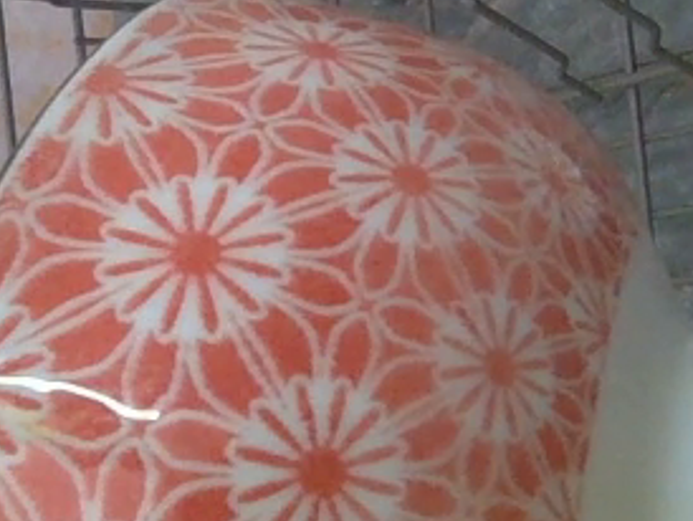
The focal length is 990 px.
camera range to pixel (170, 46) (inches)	3.2
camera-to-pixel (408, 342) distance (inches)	2.8
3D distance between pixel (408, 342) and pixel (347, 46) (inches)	1.1
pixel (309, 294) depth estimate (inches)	2.8
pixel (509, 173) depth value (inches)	3.1
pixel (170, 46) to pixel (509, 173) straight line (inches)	1.2
